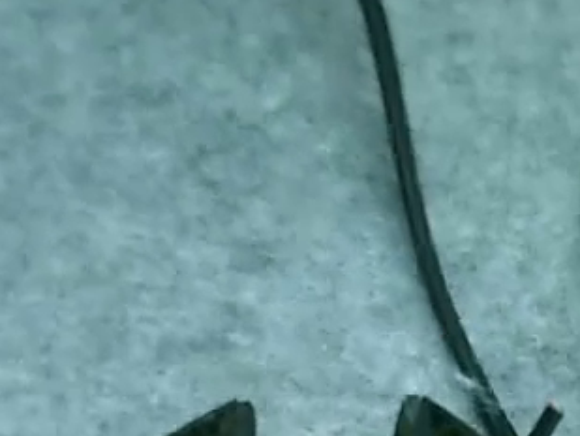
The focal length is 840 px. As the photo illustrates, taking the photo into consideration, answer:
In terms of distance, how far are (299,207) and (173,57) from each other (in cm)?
3.9

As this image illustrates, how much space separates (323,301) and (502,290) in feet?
0.122

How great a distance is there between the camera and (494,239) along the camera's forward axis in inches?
6.83

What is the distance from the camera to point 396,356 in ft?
0.571

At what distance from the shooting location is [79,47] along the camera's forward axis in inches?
6.77

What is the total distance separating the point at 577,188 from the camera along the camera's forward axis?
17.3 cm

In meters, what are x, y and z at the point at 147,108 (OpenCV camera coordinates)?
(-0.028, -0.022, 0.172)

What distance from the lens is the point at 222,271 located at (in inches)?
6.81

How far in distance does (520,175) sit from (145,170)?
76 millimetres

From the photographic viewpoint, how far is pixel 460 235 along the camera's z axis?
174 millimetres

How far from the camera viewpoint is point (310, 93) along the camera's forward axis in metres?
0.172

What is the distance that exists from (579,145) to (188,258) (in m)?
0.083

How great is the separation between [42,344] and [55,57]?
0.058 metres

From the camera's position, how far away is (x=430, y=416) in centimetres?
12.6

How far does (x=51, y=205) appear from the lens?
0.173 meters

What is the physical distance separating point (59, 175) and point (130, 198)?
1.5cm

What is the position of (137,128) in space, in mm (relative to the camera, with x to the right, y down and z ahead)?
(-30, -18, 172)

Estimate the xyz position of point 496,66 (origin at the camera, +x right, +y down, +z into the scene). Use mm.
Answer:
(42, -30, 172)
